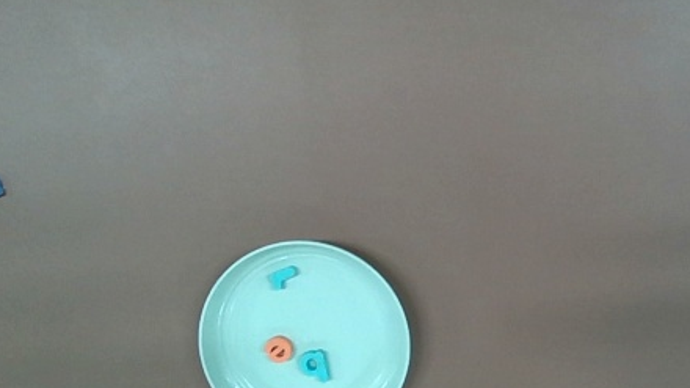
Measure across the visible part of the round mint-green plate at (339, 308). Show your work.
True size ≈ 19.8 cm
Opposite edges: (199, 342), (410, 342)
Size in the image = 410 - 199 = 211 px
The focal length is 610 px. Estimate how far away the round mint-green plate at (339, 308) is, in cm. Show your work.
Depth = focal length * true size / size in the image = 610 * 19.8 / 211 = 57.2 cm
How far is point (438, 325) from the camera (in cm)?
58.5
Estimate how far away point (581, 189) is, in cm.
56.2
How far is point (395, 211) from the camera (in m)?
0.57
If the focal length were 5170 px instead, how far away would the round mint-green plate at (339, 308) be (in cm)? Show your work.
Depth = focal length * true size / size in the image = 5170 * 19.8 / 211 = 485.1 cm
